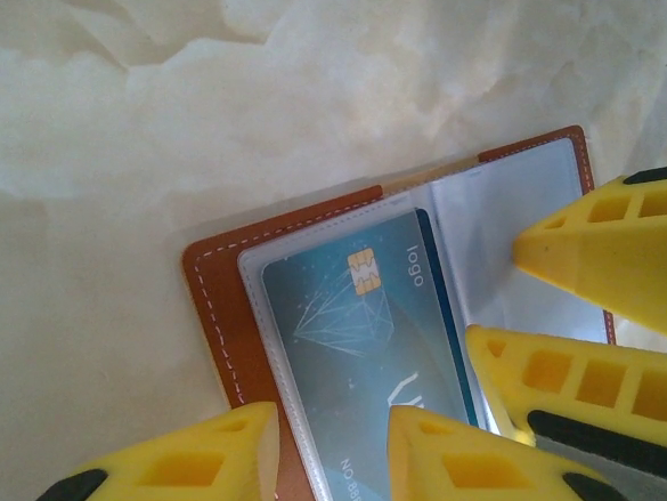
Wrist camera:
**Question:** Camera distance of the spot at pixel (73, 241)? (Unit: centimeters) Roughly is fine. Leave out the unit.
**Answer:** 9

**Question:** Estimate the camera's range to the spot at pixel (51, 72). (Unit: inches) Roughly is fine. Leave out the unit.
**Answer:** 4

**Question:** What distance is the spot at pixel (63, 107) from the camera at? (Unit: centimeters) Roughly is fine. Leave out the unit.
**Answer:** 9

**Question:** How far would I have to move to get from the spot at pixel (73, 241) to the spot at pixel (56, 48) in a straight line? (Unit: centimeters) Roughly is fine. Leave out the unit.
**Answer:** 4

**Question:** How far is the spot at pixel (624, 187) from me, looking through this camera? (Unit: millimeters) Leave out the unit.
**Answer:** 133

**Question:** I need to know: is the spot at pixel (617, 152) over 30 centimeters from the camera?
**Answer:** No.

